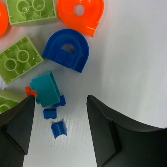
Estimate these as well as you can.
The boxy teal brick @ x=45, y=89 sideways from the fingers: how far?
Left 1.5 cm

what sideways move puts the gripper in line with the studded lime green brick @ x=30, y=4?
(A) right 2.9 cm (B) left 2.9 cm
(B)

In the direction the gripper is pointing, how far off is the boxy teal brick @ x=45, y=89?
0.8 cm

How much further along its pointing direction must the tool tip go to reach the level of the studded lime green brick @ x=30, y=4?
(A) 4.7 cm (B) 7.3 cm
(B)

